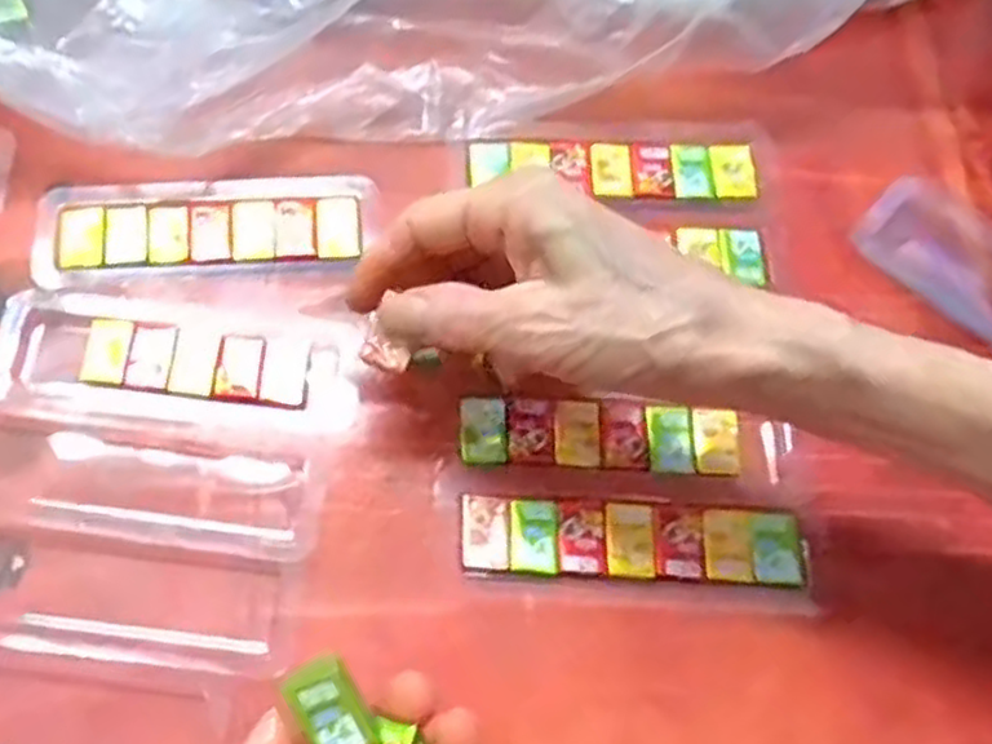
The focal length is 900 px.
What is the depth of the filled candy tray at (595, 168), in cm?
37.8
